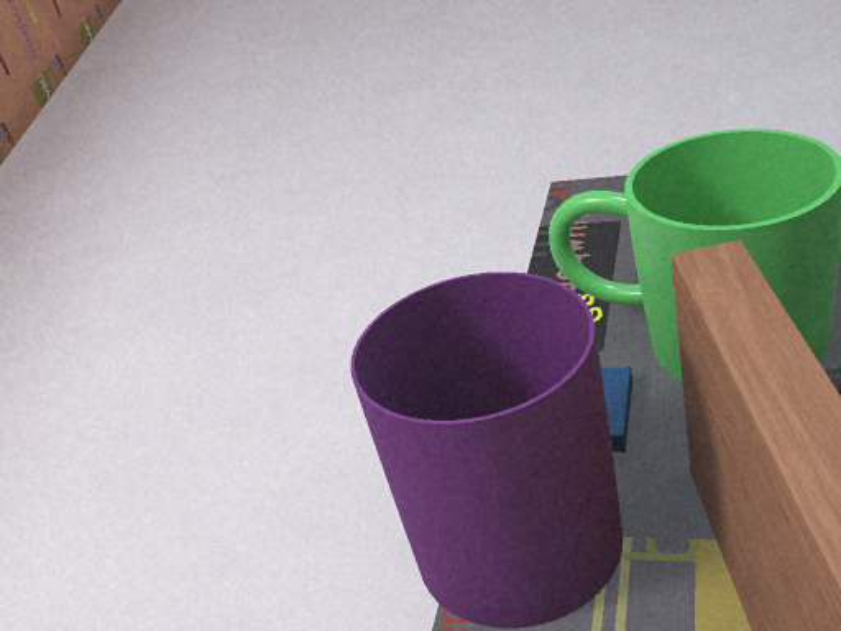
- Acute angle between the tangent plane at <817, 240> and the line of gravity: 2 degrees
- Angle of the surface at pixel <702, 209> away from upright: 3 degrees
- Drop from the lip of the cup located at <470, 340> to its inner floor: 9.4 centimeters
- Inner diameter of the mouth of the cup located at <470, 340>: 7.8 centimeters
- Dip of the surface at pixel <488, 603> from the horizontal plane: 89 degrees
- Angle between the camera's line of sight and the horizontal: 33 degrees
